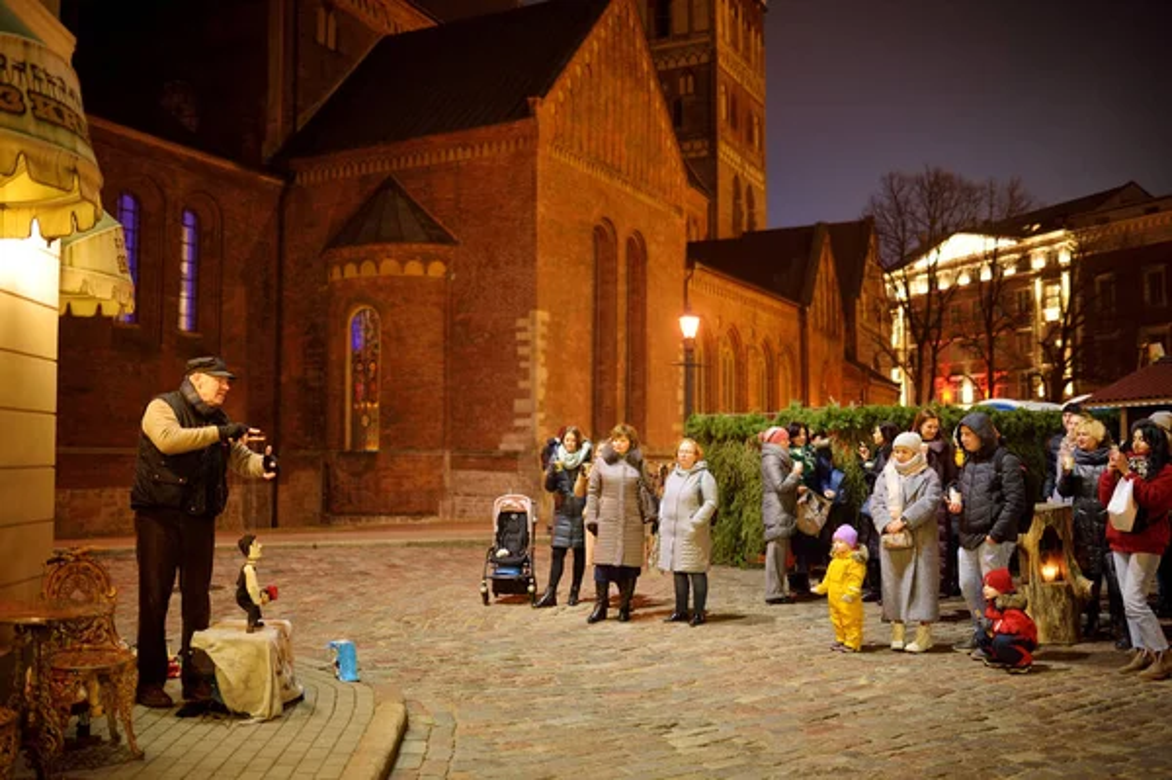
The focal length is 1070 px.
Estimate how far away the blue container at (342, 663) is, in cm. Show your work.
Edges: (341, 639), (347, 682)
Physical size ≈ 32.2 cm
Size in the image = √((347 - 341)² + (682 - 639)²) = 43 px
Depth = focal length · physical size / size in the image = 1070 · 32.2 / 43 = 801.3 cm
